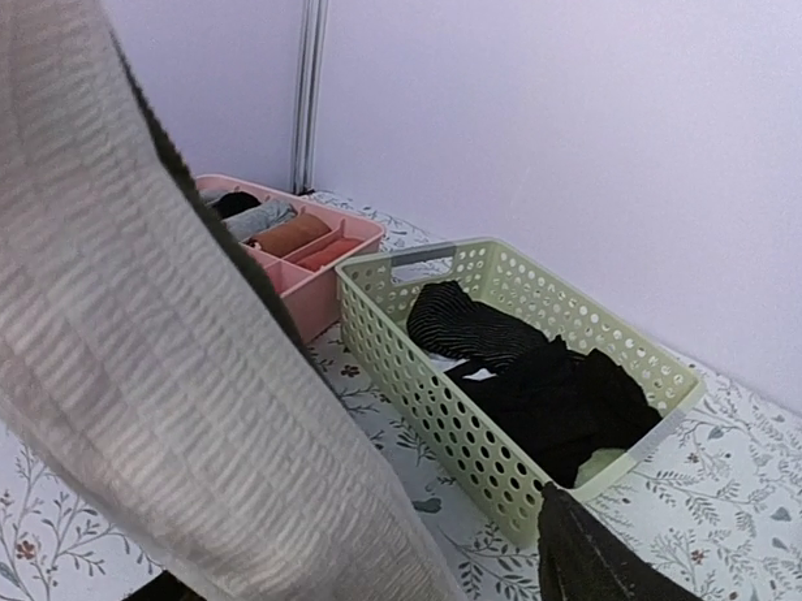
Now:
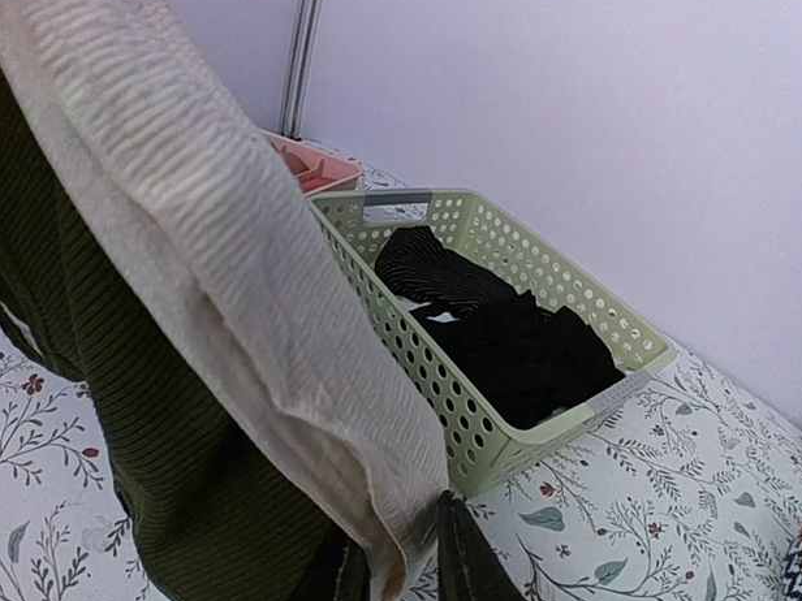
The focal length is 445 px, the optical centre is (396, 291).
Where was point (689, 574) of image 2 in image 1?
[733, 595]
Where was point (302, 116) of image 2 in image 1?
[313, 164]
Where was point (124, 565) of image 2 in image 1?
out of view
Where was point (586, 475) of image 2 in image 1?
[629, 512]
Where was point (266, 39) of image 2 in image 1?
[270, 93]
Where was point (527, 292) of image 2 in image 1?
[557, 337]
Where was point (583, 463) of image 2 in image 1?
[625, 501]
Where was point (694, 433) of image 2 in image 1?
[728, 456]
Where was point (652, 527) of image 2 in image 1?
[695, 554]
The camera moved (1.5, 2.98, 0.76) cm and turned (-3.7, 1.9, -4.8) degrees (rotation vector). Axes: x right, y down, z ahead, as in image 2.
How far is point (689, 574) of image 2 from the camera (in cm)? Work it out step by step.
Same point in image 1: (733, 595)
Lens distortion: too large to triangulate
Depth ≈ 22.8 cm
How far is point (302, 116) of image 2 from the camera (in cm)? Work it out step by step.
Same point in image 1: (313, 164)
Lens distortion: too large to triangulate
Depth ≈ 80.4 cm
